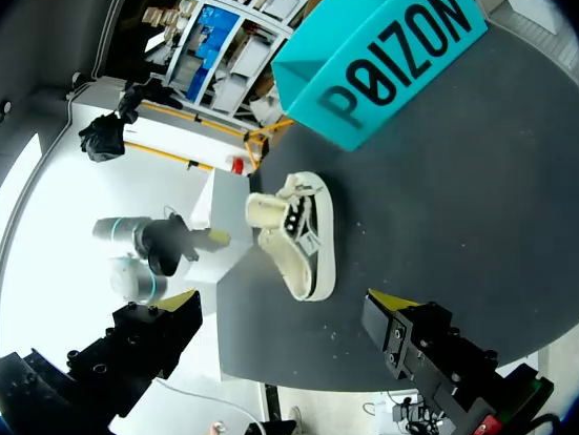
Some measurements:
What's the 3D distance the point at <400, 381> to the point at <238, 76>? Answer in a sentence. It comes to 2565 mm.
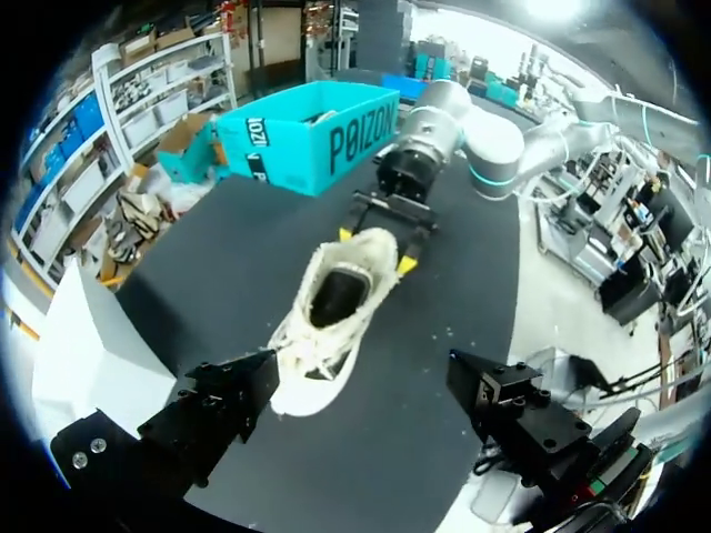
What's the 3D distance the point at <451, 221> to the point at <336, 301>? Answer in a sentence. It comes to 305 mm.
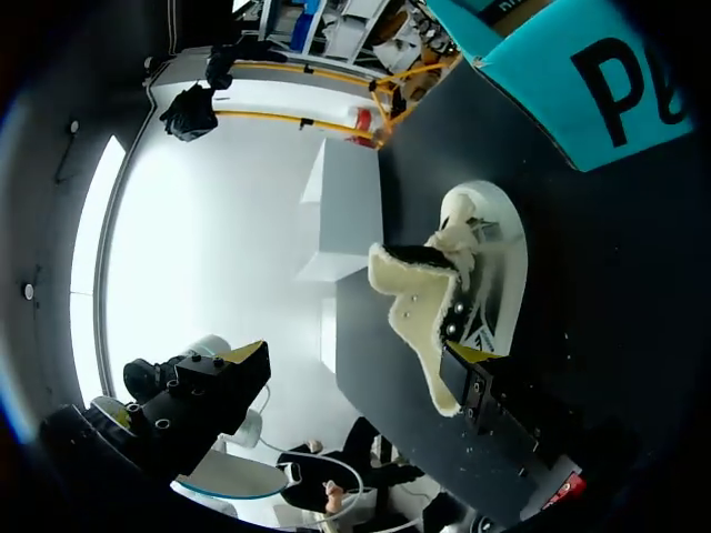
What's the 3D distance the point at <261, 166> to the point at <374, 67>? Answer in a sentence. It comes to 1544 mm.
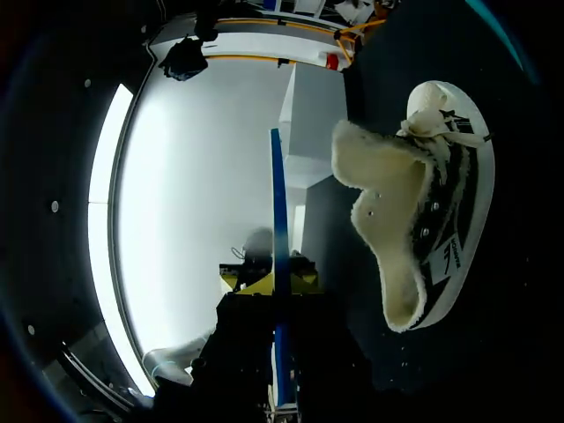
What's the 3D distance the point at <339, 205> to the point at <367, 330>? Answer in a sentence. It comes to 285 mm.
